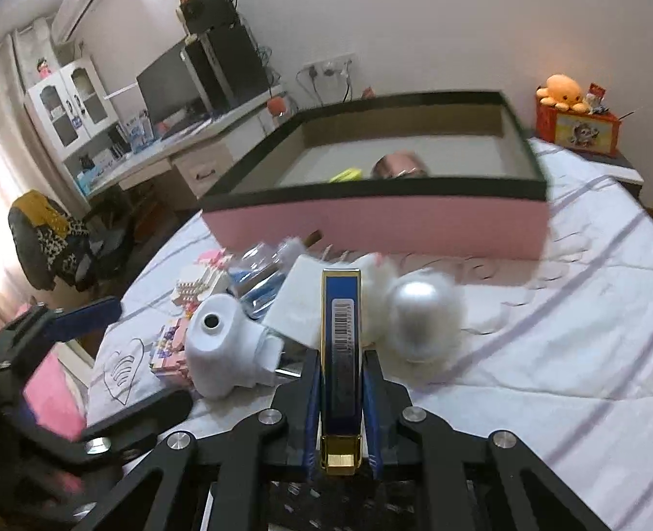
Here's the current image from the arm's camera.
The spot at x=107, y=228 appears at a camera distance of 171.1 cm.
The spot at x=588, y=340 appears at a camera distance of 11.1 cm.
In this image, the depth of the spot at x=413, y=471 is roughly 5.8 cm.
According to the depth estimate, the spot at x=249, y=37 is 100.9 cm from the camera.
